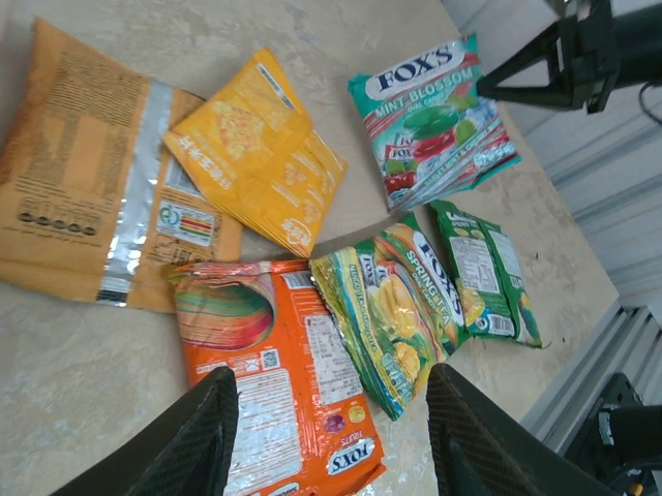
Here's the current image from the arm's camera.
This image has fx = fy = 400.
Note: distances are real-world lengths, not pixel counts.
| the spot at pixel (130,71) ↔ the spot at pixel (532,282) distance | 0.486 m |
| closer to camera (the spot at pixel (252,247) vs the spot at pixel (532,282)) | The spot at pixel (252,247) |
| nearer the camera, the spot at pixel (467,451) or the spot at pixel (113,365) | The spot at pixel (467,451) |
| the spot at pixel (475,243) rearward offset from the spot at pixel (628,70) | 0.112 m |
